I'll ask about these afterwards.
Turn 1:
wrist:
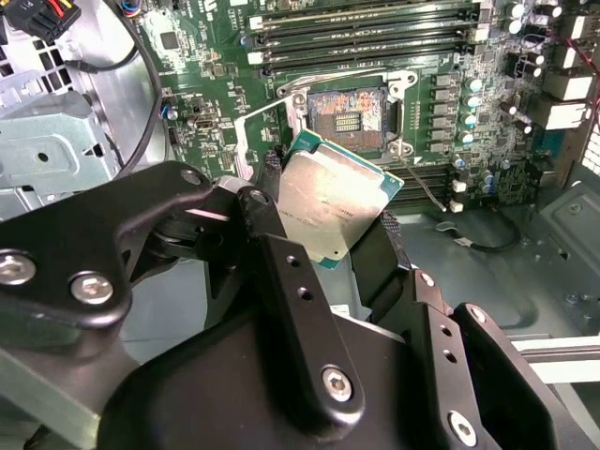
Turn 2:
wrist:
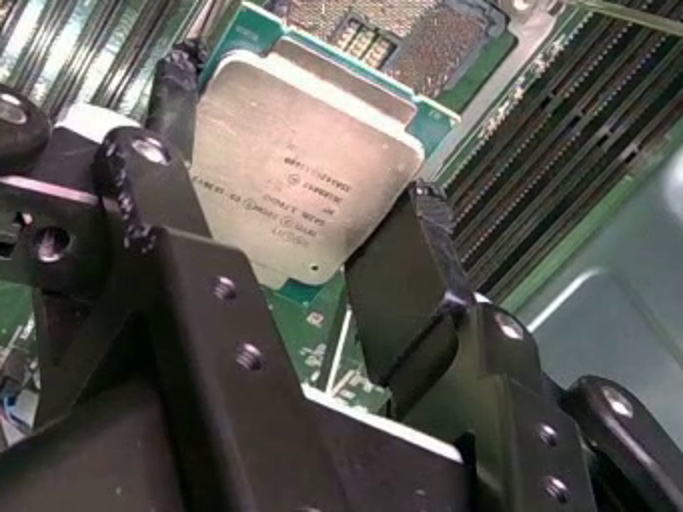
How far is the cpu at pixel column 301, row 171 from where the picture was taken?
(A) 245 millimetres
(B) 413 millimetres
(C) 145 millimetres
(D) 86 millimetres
C
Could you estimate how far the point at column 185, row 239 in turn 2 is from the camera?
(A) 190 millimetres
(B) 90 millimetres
B
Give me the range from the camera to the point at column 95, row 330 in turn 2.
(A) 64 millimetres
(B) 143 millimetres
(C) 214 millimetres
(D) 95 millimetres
D
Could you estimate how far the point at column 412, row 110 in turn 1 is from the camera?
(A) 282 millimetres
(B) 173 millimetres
A
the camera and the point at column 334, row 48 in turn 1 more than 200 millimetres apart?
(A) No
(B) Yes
B
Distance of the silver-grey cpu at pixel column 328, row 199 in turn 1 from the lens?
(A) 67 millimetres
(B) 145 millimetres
B
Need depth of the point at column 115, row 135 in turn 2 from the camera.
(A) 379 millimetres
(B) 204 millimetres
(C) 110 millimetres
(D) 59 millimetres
C
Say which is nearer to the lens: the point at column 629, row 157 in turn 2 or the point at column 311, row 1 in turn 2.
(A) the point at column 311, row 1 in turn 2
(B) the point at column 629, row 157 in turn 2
A
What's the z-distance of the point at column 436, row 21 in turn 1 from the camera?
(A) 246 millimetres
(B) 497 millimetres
A
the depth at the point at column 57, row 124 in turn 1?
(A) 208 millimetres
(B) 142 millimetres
A
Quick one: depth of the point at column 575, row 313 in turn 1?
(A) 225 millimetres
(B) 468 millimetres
A
